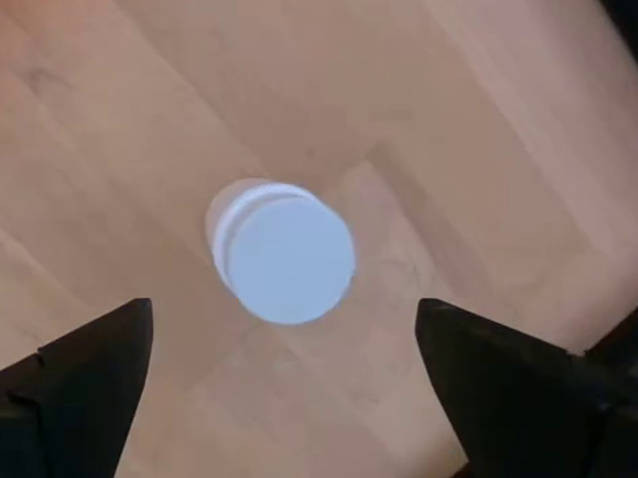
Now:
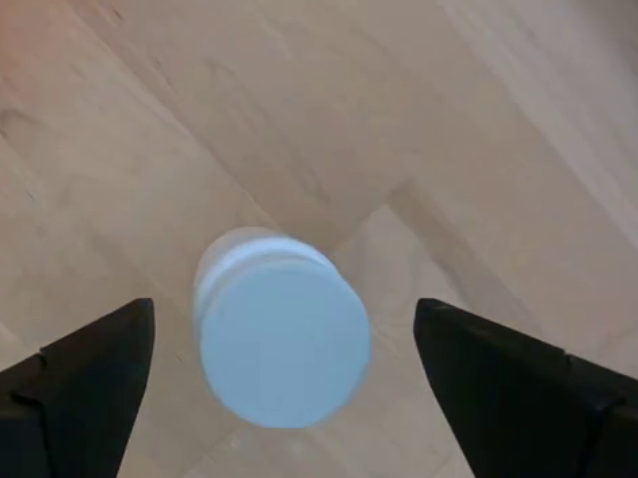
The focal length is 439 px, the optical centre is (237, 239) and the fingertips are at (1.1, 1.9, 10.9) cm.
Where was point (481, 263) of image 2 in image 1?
[441, 213]
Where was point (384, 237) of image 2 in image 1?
[361, 190]
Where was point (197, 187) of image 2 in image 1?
[204, 142]
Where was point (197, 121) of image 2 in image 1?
[204, 85]
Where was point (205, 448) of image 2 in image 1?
[216, 359]
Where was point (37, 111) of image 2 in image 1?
[64, 72]
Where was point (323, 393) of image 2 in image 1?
[319, 296]
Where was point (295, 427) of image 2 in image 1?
[298, 321]
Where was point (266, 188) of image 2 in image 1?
[263, 144]
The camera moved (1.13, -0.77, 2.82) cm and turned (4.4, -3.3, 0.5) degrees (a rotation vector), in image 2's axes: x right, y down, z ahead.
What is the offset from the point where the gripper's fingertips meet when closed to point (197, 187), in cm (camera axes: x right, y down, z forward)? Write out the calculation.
In image 1: (204, 142)
Lens distortion: small
Corrected for the turn = (204, 142) rotated by (-4.4, 3.3, -0.5) degrees = (229, 177)
Shift in x = 229 − 197 = 32 px
Pixels from centre = 229 − 237 = -8 px
Depth = (focal length × move right − pixels from centre × move ahead) ÷ shift = (439 × 1.13 − (-8) × 2.82) ÷ 32 = (496.07 − (-22.56)) ÷ 32 = 518.63 ÷ 32 = 16.2 cm
Right of the camera = (x − centre x) × depth ÷ focal length = (197 − 237) × 16.2 ÷ 439 = -1.5 cm
Down from the camera = (y − centre y) × depth ÷ focal length = (187 − 239) × 16.2 ÷ 439 = -1.9 cm
Offset = (right, down, depth) − fingertips = (-1.5, -1.9, 16.2) − (1.1, 1.9, 10.9) = (-2.6, -3.8, 5.3) cm
Between the fingers? no
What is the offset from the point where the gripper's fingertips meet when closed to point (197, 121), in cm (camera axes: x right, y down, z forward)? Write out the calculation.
In image 1: (204, 85)
Lens distortion: small
Corrected for the turn = (204, 85) rotated by (-4.4, 3.3, -0.5) degrees = (229, 122)
Shift in x = 229 − 197 = 32 px
Pixels from centre = 229 − 237 = -8 px
Depth = (focal length × move right − pixels from centre × move ahead) ÷ shift = (439 × 1.13 − (-8) × 2.82) ÷ 32 = (496.07 − (-22.56)) ÷ 32 = 518.63 ÷ 32 = 16.2 cm
Right of the camera = (x − centre x) × depth ÷ focal length = (197 − 237) × 16.2 ÷ 439 = -1.5 cm
Down from the camera = (y − centre y) × depth ÷ focal length = (121 − 239) × 16.2 ÷ 439 = -4.4 cm
Offset = (right, down, depth) − fingertips = (-1.5, -4.4, 16.2) − (1.1, 1.9, 10.9) = (-2.6, -6.3, 5.3) cm
Between the fingers? no
